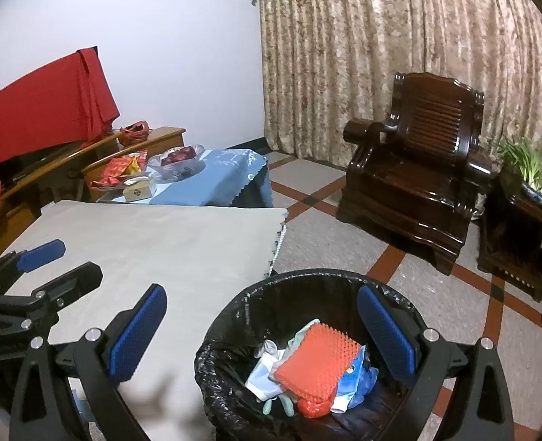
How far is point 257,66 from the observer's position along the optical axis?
7.300 feet

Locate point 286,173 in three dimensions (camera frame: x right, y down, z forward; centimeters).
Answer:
(14.8, -43.9, 214.3)

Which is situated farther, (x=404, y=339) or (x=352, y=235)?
(x=352, y=235)

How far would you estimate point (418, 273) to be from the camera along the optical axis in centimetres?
101.0

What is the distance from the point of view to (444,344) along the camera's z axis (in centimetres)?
6.0

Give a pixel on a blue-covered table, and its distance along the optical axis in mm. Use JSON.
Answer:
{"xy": [216, 182], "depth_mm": 868}

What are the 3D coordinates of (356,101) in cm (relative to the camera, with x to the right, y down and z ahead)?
(76.9, -105.6, 179.1)

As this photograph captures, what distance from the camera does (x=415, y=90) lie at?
1.218 m

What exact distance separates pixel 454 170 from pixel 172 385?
1.736 meters

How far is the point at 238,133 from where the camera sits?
2.446 meters

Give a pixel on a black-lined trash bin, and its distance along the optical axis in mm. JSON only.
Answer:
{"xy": [223, 338], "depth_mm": 310}

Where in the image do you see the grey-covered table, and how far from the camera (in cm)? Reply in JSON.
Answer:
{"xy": [155, 239], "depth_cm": 58.1}

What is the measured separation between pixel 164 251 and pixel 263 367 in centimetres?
36.1

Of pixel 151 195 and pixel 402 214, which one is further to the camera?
pixel 402 214

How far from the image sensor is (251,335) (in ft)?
1.177

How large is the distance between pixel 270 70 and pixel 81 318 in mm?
2704

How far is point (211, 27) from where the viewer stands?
1.650 m

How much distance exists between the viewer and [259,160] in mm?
1158

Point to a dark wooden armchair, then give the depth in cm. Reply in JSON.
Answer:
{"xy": [421, 162], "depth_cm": 134.9}

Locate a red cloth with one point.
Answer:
[40,109]

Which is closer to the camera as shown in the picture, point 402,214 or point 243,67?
point 402,214

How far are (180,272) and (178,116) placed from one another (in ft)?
6.221
